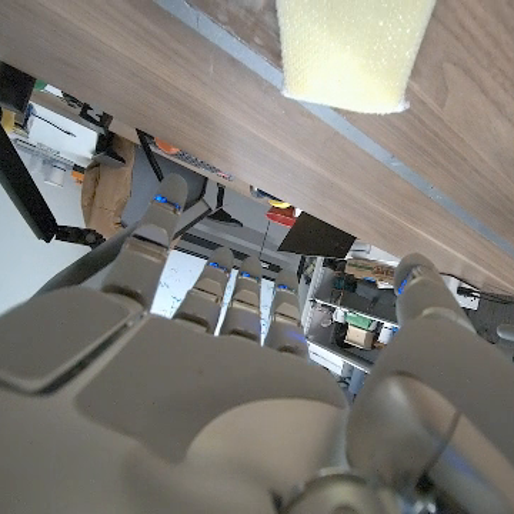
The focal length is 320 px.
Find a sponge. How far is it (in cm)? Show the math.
Pixel: (350, 37)
Edges: (283, 57), (414, 57)
Span in pixels = 414 - 283 = 131 px
Physical span ≈ 7.0 cm
Depth = focal length · physical span / span in pixels = 320 · 7.0 / 131 = 17.1 cm
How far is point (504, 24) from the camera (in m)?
0.146
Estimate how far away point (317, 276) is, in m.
2.488
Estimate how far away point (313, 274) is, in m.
2.503
